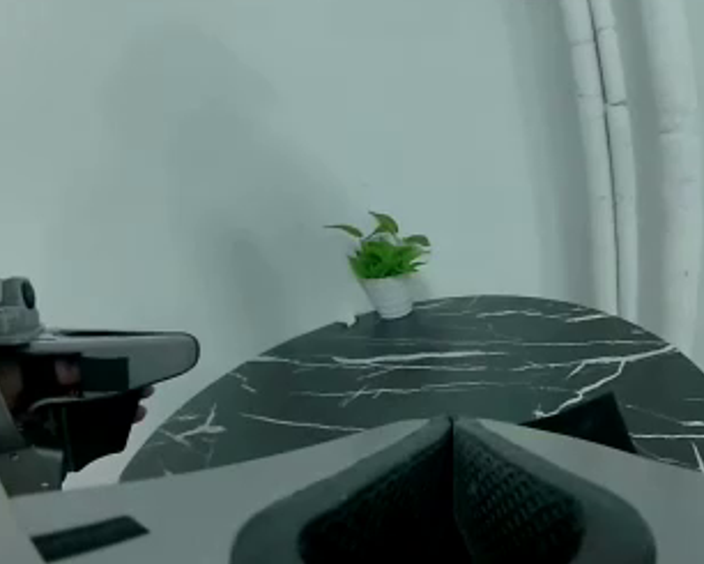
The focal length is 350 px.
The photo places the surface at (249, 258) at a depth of 734 millimeters.
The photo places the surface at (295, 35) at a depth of 663 millimeters.
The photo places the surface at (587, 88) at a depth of 538 millimeters.
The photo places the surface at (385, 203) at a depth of 792 millimeters.
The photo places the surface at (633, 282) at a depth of 594 millimeters.
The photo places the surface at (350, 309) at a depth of 817 millimeters.
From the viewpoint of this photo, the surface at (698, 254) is 445 millimeters away.
